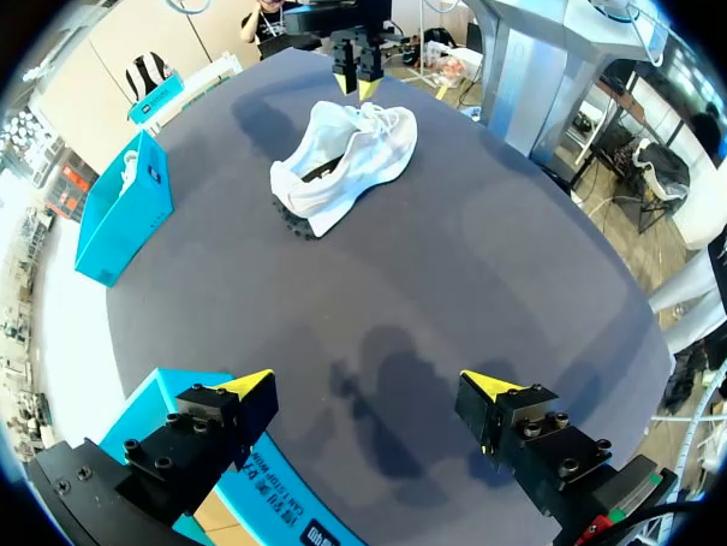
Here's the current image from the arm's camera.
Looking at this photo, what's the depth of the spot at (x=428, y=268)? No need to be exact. about 337 millimeters
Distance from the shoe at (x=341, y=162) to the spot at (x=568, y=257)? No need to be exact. about 379 millimeters
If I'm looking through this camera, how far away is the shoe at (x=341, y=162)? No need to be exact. about 306 millimeters
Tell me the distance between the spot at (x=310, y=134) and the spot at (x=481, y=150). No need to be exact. about 309 millimeters
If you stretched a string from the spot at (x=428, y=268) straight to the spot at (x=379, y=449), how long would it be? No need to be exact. about 247 millimeters
